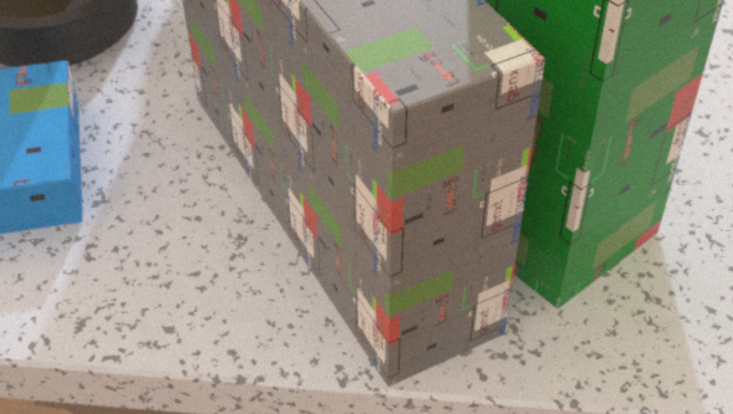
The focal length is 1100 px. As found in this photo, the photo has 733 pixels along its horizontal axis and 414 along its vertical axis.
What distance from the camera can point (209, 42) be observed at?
519mm

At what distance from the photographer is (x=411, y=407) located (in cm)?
46.2

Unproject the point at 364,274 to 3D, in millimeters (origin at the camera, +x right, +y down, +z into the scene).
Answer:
(-1, 26, 433)

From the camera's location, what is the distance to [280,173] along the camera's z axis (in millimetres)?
489

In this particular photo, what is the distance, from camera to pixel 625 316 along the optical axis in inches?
19.05

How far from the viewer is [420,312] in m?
0.432

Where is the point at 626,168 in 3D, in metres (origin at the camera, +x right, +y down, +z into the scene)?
(0.106, -0.016, 0.449)

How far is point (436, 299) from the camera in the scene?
1.414 ft

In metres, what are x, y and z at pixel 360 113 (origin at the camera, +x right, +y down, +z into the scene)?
(-0.002, -0.032, 0.374)

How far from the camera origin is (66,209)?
1.690 ft

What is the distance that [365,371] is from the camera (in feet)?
1.523

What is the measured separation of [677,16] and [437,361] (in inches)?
6.68

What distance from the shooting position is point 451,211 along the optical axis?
1.304ft
